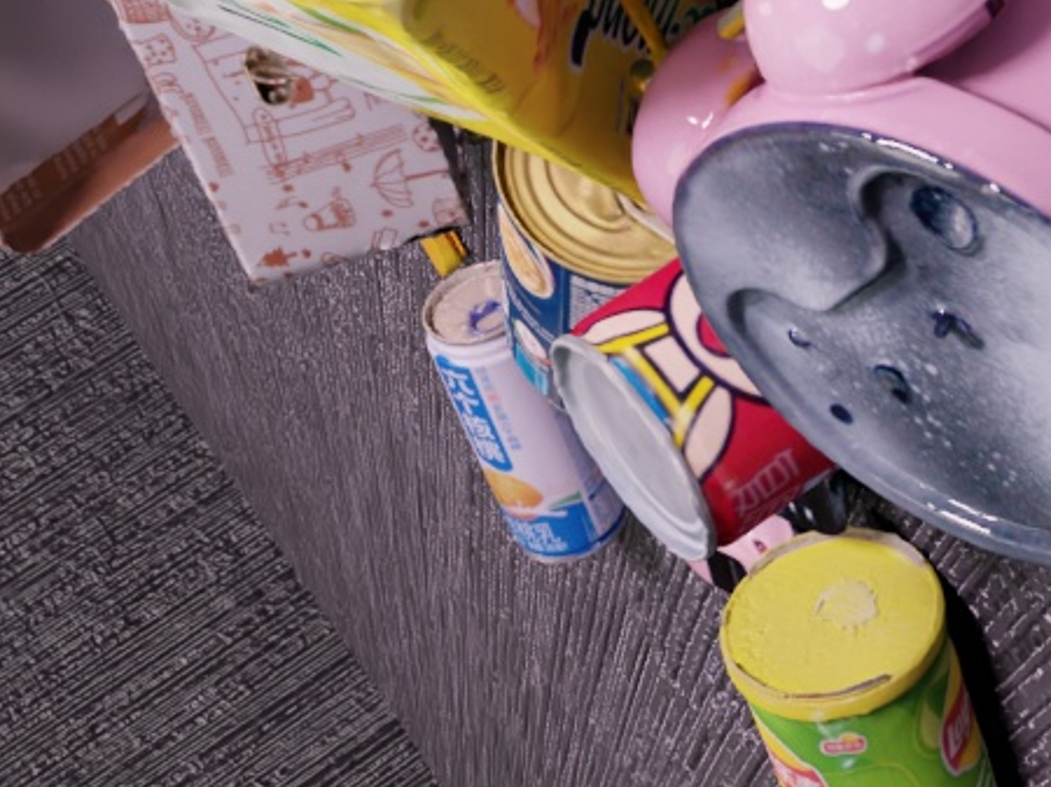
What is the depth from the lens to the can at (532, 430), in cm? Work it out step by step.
Edges: (441, 279), (584, 558)
Physical size across the view ~ 13.3 cm
Size in the image = sqrt((584 - 441)**2 + (558 - 279)**2) = 314 px
Focal length ~ 2140 px
Distance = focal length * physical size / size in the image = 2140 * 13.3 / 314 = 90.6 cm
